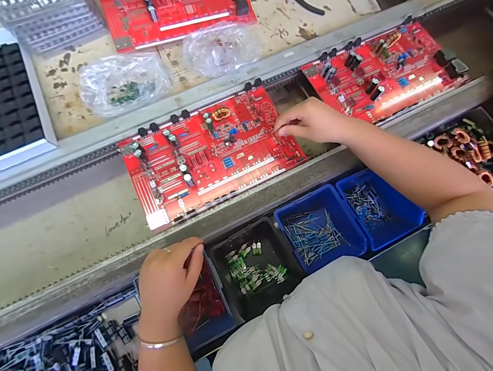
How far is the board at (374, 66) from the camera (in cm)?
51.3
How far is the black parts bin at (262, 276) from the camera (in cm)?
41.1
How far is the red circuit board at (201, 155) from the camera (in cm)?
45.4
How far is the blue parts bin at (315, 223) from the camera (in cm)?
42.8
